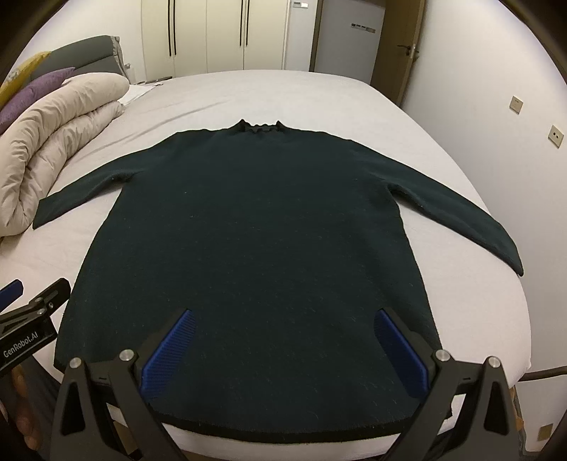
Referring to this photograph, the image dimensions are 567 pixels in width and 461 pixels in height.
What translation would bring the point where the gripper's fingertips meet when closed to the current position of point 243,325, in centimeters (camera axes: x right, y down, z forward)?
(-3.6, 3.8, 5.7)

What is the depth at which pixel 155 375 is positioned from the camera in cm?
6.4

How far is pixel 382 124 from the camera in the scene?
0.488 metres

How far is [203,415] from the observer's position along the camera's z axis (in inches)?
5.16

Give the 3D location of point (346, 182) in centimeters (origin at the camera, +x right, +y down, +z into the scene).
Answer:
(10.2, -9.5, 31.9)

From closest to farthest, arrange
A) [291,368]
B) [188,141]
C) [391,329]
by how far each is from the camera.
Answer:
1. [391,329]
2. [291,368]
3. [188,141]

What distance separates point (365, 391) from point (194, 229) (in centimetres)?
25.5

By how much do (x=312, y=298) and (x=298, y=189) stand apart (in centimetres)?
16.2

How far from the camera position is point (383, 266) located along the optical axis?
0.752ft

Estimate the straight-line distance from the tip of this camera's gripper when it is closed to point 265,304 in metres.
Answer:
0.077

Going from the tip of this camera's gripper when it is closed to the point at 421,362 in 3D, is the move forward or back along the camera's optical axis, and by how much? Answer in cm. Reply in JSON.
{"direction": "back", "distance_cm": 6.8}

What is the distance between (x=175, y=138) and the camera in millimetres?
398

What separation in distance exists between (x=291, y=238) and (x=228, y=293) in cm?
9.3

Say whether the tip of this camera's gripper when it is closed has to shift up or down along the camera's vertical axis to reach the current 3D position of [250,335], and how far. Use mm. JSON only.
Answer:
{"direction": "down", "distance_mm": 46}

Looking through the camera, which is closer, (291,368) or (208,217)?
(291,368)

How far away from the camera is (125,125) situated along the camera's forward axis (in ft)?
1.804

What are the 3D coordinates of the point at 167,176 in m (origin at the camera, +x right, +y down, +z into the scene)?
(-0.191, -0.112, 0.318)

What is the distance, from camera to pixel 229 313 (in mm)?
193

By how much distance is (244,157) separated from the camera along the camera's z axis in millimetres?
346

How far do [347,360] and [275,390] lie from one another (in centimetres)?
6.9

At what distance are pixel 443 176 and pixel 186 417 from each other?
1.913 ft

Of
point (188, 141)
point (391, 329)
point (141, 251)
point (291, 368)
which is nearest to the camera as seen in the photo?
point (391, 329)

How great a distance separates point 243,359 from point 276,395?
43 mm

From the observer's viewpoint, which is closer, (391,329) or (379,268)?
(391,329)

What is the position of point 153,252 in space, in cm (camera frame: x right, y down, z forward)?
(-15.3, 1.1, 22.7)

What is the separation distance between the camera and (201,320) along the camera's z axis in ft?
0.617

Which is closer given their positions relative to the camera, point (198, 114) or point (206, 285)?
point (206, 285)
